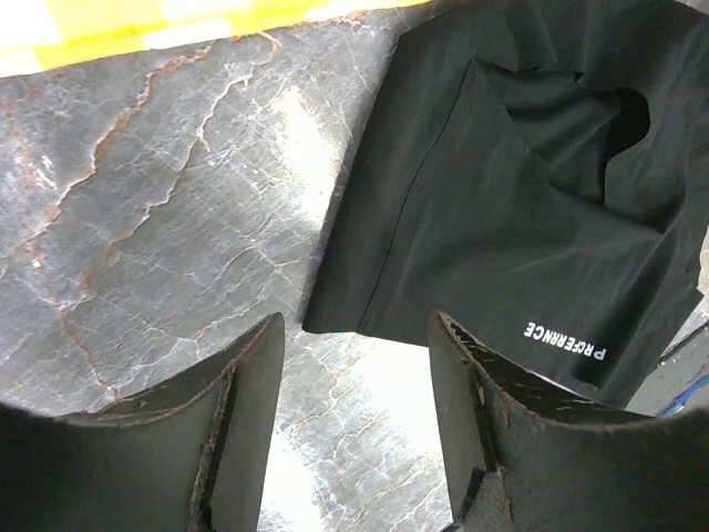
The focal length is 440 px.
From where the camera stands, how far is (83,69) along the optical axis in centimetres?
12.0

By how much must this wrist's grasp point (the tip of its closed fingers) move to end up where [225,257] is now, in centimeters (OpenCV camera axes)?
(-4.7, -2.2, 0.7)

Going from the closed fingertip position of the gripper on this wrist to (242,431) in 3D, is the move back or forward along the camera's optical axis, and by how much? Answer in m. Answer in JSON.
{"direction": "back", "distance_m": 0.055}

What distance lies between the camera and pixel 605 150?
22.4 centimetres

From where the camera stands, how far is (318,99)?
152 millimetres

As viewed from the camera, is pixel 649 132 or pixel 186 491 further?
pixel 649 132

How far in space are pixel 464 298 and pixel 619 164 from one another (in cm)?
11.8

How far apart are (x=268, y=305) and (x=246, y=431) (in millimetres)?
77

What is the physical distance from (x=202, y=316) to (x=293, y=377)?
4.9 centimetres

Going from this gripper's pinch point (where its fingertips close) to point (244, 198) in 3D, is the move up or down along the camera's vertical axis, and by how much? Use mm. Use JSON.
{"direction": "up", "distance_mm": 43}

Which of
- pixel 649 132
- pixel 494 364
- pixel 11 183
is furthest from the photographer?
pixel 649 132

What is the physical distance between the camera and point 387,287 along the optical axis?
0.19 meters

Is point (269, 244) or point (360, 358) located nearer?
point (269, 244)

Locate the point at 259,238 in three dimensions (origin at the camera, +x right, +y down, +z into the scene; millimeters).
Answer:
(-37, -11, 160)

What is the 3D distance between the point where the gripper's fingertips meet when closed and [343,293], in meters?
0.03

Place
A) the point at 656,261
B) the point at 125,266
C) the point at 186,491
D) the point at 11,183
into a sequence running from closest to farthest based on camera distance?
1. the point at 186,491
2. the point at 11,183
3. the point at 125,266
4. the point at 656,261

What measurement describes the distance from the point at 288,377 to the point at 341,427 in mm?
44

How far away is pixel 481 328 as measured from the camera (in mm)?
229

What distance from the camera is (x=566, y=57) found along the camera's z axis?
192 millimetres

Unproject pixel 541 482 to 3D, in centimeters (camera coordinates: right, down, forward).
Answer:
(2.4, 2.8, 5.6)

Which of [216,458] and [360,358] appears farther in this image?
[360,358]

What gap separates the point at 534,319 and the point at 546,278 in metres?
0.03

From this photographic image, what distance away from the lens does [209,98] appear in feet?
0.45

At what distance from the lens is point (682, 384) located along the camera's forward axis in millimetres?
366

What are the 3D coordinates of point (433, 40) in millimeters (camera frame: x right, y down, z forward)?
(27, -84, 160)

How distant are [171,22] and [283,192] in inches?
2.41

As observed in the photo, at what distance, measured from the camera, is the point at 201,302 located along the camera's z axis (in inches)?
6.21
